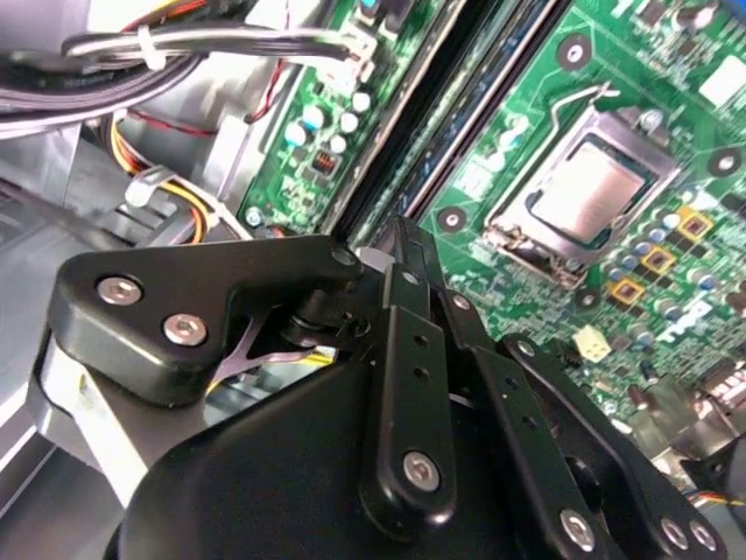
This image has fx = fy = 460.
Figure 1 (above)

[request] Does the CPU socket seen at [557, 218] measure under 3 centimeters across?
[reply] nope
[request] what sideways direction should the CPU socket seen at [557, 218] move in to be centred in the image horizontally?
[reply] left
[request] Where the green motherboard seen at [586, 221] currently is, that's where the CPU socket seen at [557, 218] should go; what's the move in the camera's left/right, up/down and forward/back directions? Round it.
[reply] right: 1 centimeter; down: 0 centimeters; back: 0 centimeters
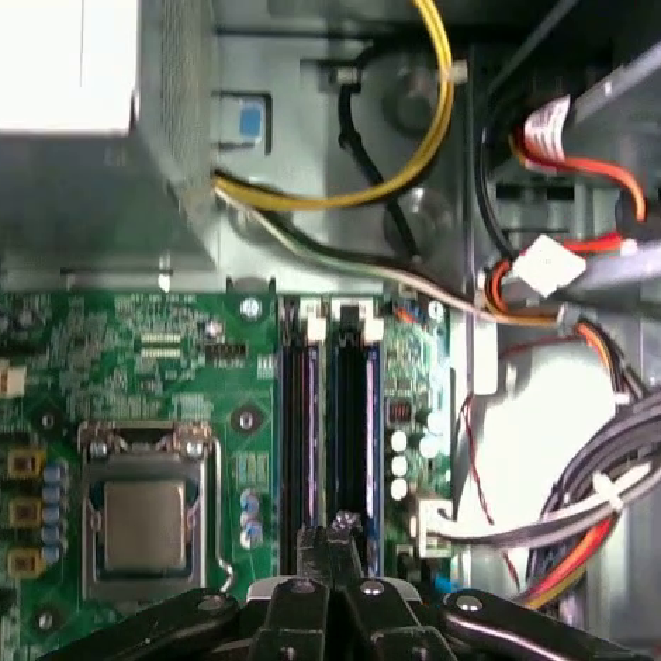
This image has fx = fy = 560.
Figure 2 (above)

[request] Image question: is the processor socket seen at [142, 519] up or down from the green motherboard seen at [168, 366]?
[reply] down
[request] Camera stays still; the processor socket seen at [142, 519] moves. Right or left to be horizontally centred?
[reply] right
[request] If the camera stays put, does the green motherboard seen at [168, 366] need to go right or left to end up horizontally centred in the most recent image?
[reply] right
